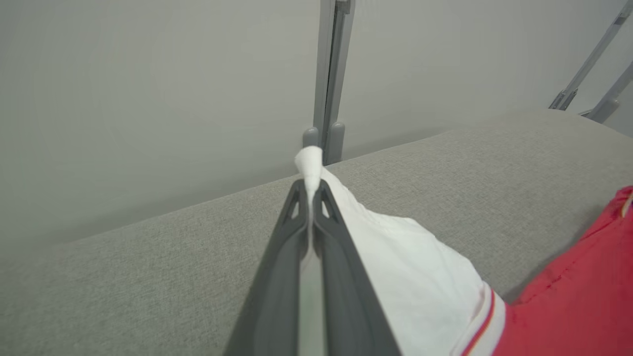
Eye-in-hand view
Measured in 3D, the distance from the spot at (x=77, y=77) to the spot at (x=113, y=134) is 10.0 centimetres.
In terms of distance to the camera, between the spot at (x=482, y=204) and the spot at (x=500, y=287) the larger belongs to the spot at (x=482, y=204).
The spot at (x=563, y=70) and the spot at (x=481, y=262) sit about 92.9 centimetres from each other.
